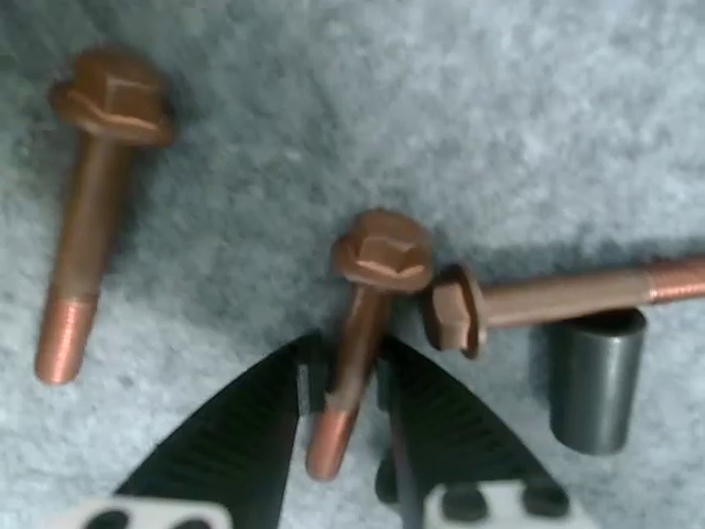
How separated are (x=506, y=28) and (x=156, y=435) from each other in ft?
0.416

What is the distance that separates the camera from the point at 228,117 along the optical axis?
9.8cm

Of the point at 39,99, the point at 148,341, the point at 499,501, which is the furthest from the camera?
the point at 148,341

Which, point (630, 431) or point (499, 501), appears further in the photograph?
point (630, 431)

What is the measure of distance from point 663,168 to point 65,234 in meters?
0.123

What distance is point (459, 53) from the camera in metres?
0.094

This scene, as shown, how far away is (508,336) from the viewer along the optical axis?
12.4 cm

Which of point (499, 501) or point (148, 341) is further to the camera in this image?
point (148, 341)

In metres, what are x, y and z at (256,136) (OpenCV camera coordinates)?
(-0.019, -0.026, 0.099)

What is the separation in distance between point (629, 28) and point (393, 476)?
113 millimetres

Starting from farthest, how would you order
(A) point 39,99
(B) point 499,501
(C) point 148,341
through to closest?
(C) point 148,341
(A) point 39,99
(B) point 499,501

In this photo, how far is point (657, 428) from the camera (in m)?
0.140

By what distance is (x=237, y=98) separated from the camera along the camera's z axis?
96 millimetres

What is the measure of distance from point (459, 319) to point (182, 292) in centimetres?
6.2

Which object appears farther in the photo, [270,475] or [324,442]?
[324,442]

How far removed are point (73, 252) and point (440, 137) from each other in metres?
0.076

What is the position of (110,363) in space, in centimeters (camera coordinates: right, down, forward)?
(-5.9, 2.4, 12.2)

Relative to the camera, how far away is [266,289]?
0.115 m

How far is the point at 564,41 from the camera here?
0.308ft

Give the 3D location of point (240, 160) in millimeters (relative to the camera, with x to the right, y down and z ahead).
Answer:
(-22, -21, 101)

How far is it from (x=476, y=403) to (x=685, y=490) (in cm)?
10.6

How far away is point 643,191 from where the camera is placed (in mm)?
108

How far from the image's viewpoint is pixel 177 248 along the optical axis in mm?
109
